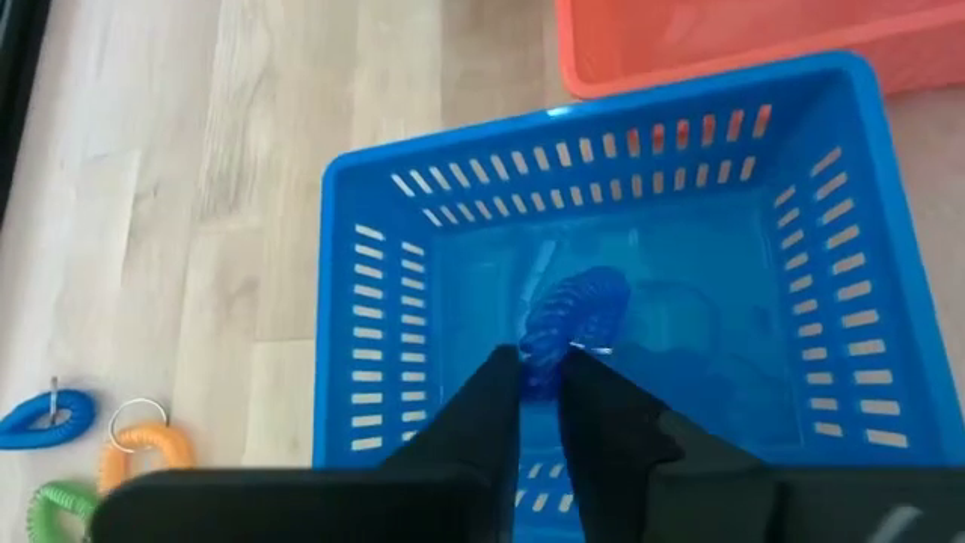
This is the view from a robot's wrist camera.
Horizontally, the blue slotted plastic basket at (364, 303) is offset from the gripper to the left.
